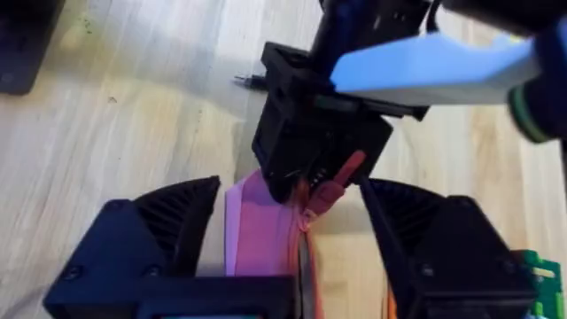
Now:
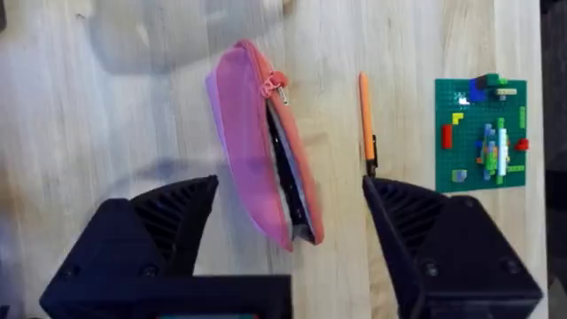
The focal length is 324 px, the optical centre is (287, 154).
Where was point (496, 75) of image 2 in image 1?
[534, 253]
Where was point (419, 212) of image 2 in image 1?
on the gripper
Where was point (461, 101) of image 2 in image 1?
hidden
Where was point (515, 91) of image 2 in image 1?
[551, 274]
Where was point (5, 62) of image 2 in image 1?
[10, 127]
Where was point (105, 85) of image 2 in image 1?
[111, 175]
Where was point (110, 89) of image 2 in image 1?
[114, 180]
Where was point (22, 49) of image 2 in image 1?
[36, 117]
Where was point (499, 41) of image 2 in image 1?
[529, 214]
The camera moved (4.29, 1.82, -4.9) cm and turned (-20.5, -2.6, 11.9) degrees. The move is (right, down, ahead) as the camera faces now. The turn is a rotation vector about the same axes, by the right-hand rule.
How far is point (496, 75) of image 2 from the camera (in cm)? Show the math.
Same point in image 1: (534, 253)
Lens distortion: small
Corrected for the turn = (534, 253) rotated by (20.5, 2.6, -11.9) degrees = (557, 81)
Disparity in x = 557 - 496 = 61 px
Pixels from centre = 557 - 287 = 270 px
Depth = (focal length * move right - pixels from centre * move ahead) / disparity = (324 * 4.29 - 270 * (-4.9)) / 61 = (1389.96 - (-1323)) / 61 = 2712.96 / 61 = 44.5 cm
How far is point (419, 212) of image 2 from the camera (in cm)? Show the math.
Same point in image 1: it moves with the camera, so can't triangulate
Estimated depth: about 14.5 cm
